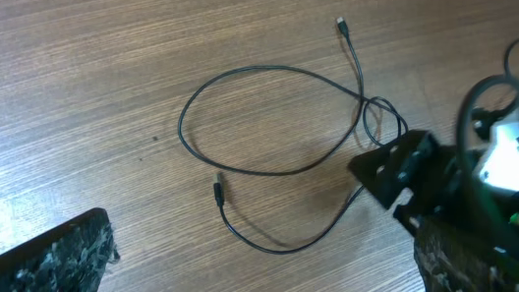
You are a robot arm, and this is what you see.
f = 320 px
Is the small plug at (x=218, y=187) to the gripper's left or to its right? left
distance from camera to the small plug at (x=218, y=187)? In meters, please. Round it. around 0.34 m
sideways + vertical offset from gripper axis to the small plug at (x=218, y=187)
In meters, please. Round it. left by 0.05 m, then down by 0.14 m
